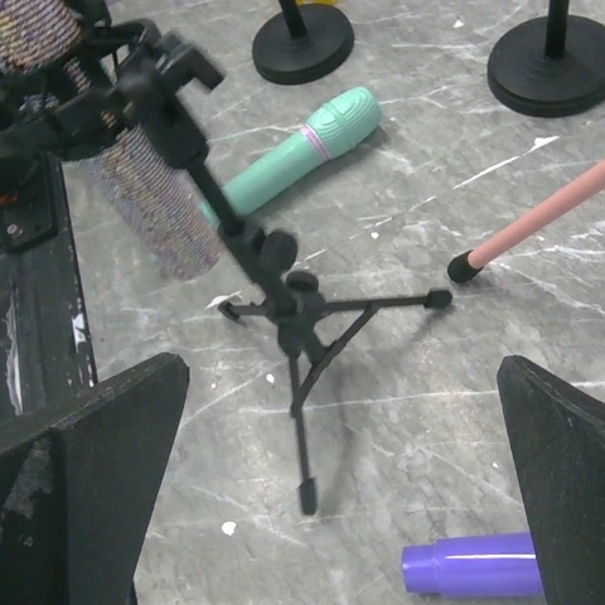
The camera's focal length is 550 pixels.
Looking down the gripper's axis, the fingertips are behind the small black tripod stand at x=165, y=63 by 14cm.
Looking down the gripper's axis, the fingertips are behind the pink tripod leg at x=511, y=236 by 18cm.
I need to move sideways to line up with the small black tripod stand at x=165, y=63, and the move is 7cm left.
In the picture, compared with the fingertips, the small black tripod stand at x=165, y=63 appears higher.
